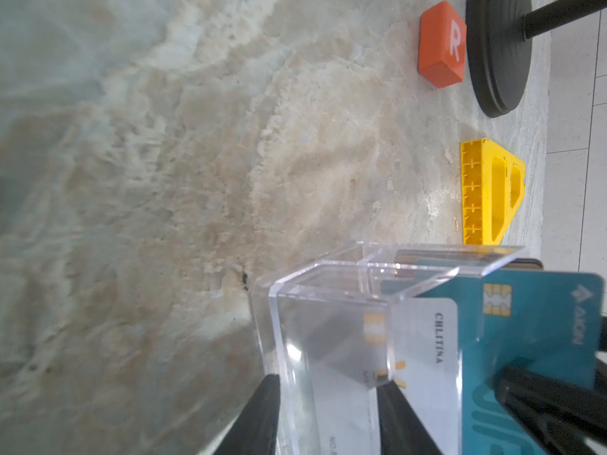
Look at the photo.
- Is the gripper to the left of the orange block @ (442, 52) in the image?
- Yes.
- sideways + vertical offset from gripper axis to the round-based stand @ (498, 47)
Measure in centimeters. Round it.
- 16 centimeters to the right, then 13 centimeters up.
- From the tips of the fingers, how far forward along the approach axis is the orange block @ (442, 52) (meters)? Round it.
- 0.13 meters.
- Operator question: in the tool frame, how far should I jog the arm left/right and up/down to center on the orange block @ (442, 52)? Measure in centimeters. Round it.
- 8 centimeters to the right, then 11 centimeters up.
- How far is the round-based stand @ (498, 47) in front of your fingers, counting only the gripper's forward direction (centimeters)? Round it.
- 21 centimeters.
